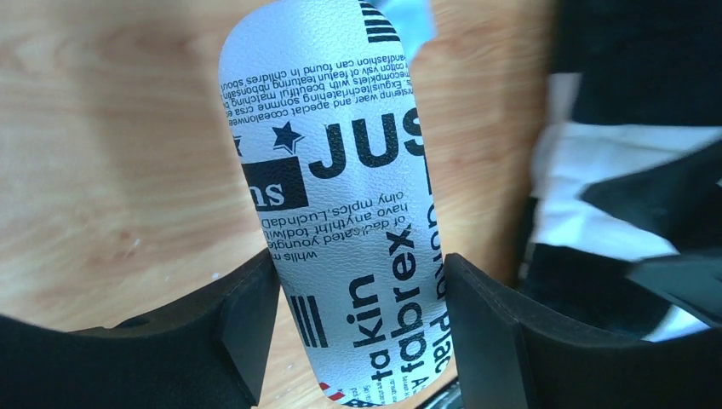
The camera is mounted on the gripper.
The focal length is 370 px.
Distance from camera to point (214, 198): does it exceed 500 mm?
Nope

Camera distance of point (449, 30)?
312 mm

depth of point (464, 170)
364 mm

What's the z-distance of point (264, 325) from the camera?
111 mm

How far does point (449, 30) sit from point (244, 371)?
310 mm

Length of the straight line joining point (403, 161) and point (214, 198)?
152 mm

